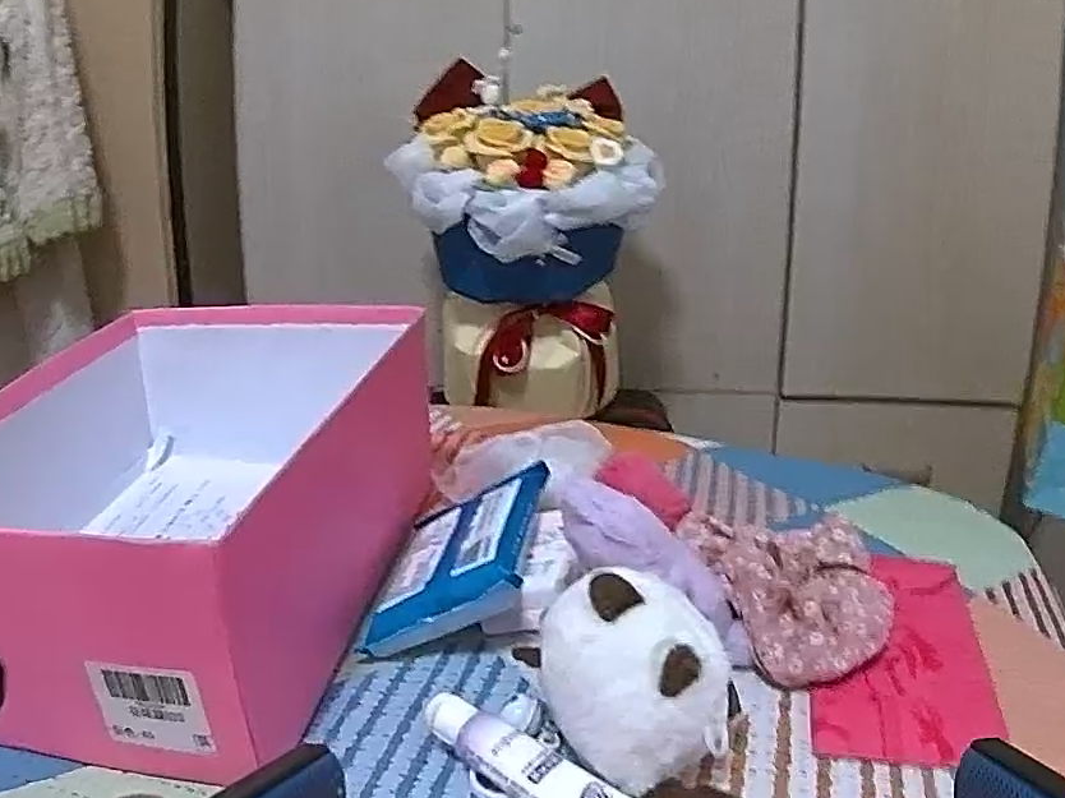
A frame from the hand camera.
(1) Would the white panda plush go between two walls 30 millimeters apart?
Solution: no
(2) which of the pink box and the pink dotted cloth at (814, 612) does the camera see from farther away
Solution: pink dotted cloth
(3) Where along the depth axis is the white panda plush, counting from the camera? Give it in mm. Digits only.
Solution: 333
